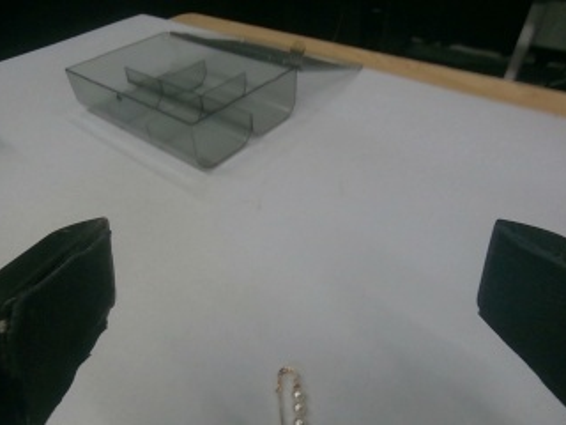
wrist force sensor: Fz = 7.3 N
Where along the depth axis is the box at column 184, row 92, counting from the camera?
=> Relative to the camera, the box at column 184, row 92 sits at a depth of 387 mm.
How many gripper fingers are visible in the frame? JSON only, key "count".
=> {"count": 2}
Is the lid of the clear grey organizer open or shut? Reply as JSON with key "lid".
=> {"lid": "open"}
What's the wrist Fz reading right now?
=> 7.3 N
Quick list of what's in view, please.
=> compartment box, beaded gold pin or chain, gripper fingers, white tabletop
